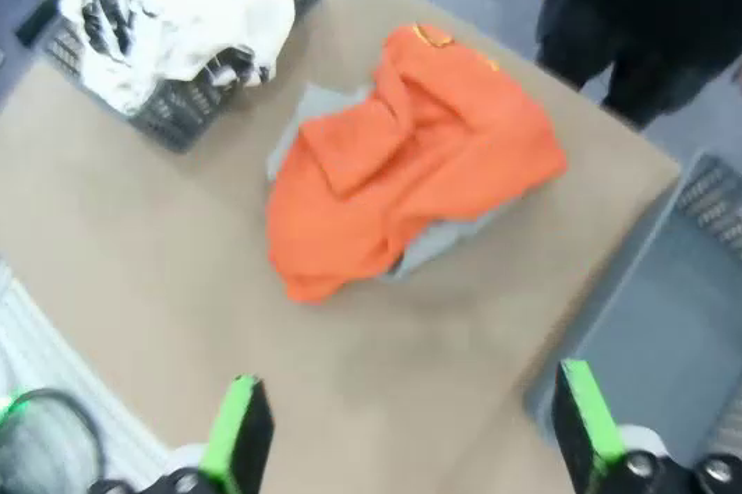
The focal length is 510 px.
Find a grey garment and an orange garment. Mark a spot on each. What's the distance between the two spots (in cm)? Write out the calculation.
Grey garment: pixel (453, 237), depth ≈ 48.4 cm
Orange garment: pixel (406, 170), depth ≈ 45.9 cm
Difference across the image ≈ 7.5 cm
Depth difference = 48.4 − 45.9 = 2.5 cm
Distance = √(difference across the image² + depth difference²) = √(7.5² + 2.5²) = 7.9 cm
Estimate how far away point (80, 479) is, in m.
0.58
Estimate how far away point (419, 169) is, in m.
0.46
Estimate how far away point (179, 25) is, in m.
0.39
